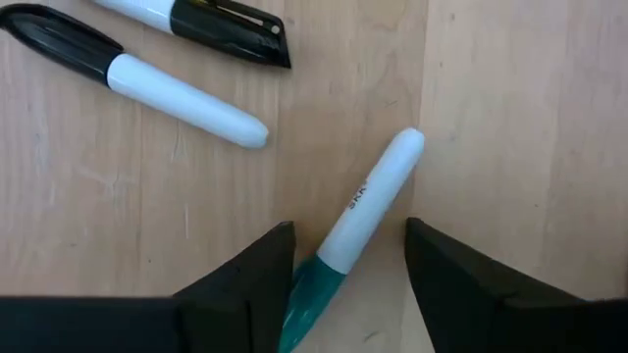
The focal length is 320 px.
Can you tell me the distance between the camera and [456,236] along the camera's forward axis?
0.10 metres

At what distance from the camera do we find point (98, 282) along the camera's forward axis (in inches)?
4.10

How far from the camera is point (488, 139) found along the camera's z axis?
0.10 metres

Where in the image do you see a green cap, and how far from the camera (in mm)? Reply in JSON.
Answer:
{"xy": [312, 294], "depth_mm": 97}

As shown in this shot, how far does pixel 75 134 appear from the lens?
100 mm

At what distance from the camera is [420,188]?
102mm

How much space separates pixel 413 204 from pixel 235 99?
65 mm

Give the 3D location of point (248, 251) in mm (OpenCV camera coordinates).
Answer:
(-16, 18, 77)

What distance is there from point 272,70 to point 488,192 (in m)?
0.08

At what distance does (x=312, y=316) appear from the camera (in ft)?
0.32

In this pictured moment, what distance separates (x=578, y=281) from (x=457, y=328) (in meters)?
0.06

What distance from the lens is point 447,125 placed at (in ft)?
0.33

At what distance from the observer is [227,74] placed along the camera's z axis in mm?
98

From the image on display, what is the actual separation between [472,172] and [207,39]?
90mm

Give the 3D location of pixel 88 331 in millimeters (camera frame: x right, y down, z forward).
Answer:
(-26, 18, 37)
